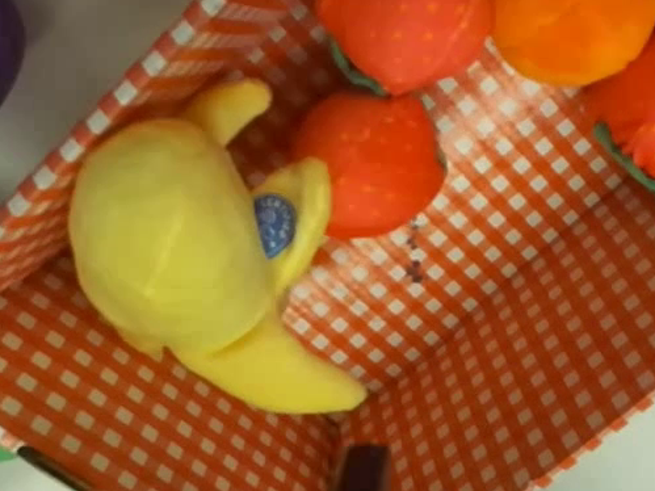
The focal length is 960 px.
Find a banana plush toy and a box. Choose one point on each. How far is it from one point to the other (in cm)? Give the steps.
Banana plush toy: at (194, 244), depth: about 25.1 cm
Box: at (515, 317), depth: about 37.3 cm
Difference in the image plane: about 9.2 cm
Depth difference = 37.3 - 25.1 = 12.2 cm
Total distance = sqrt(difference in the image plane^2 + depth difference^2) = sqrt(9.2^2 + 12.2^2) = 15.3 cm
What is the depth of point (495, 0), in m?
0.298
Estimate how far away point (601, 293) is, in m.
0.346
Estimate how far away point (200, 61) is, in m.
0.265
